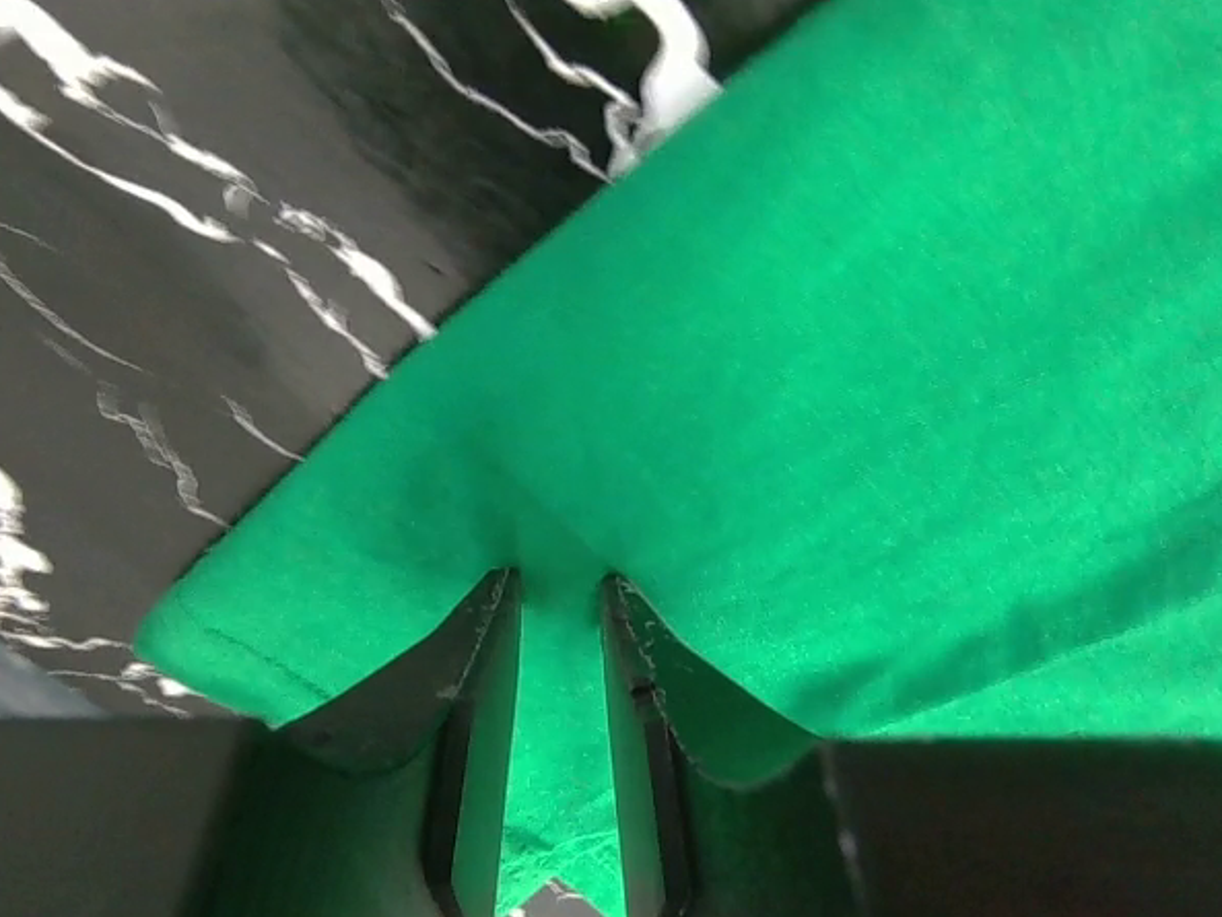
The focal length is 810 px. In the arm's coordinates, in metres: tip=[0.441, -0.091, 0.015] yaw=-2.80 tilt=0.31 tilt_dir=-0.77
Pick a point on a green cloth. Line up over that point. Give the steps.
Green cloth: pixel (866, 378)
Where the gripper would land: (562, 580)
Offset right in the image ≈ 0.046 m
Offset up in the image ≈ 0.047 m
Image right, in the arm's axes = (cos(yaw), sin(yaw)) = (cos(-2.80), sin(-2.80)) = (-0.942, -0.335)
Image up, in the arm's axes = (-sin(yaw), cos(yaw)) = (0.335, -0.942)
Move = offset right × image right + offset up × image up = 0.046 × (-0.942, -0.335) + 0.047 × (0.335, -0.942) = (-0.028, -0.060) m
Goal = tip + move = (0.441, -0.091) + (-0.028, -0.060) = (0.413, -0.151) m
Length of the move = √((-0.028)² + (-0.060)²) = 0.066 m
Already lined up (within 0.02 m)? 0.066 ≥ 0.02, so no
